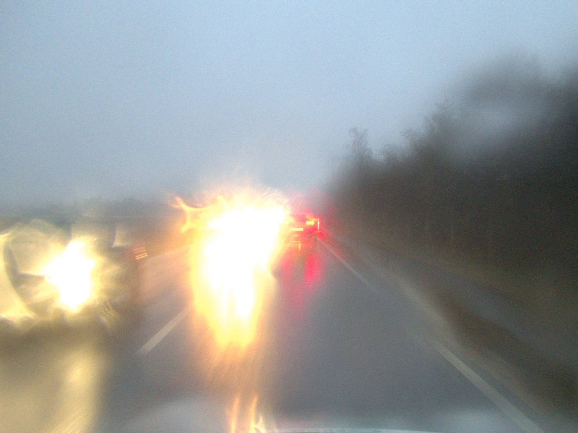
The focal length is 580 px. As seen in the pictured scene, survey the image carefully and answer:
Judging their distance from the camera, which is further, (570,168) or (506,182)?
(506,182)

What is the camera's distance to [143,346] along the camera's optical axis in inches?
265

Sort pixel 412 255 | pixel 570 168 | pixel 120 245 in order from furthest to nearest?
pixel 412 255
pixel 570 168
pixel 120 245

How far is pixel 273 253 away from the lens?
24.5 m

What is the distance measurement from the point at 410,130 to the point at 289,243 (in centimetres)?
2286

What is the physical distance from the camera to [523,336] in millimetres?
7318

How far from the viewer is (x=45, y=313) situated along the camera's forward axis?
28.7 ft

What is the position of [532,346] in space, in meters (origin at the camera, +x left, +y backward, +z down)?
(-2.94, -6.97, 1.50)

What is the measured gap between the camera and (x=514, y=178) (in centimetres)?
2077

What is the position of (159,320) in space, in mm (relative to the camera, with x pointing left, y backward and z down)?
(1773, -8045, 1360)

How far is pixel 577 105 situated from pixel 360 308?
30.3 ft

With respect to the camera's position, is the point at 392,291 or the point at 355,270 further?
the point at 355,270

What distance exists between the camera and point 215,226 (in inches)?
1468

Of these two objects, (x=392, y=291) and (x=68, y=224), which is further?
(x=392, y=291)

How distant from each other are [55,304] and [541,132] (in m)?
17.1

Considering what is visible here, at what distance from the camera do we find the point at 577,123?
48.4 feet

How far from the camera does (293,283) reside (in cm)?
2471

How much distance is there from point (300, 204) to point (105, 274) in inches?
625

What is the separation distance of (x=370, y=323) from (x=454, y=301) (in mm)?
2728

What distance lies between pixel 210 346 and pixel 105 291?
316 cm

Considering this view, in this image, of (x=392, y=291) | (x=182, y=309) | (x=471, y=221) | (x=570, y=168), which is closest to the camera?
(x=182, y=309)

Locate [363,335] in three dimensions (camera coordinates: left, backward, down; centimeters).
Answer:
(-96, -743, 145)

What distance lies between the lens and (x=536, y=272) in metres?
18.1
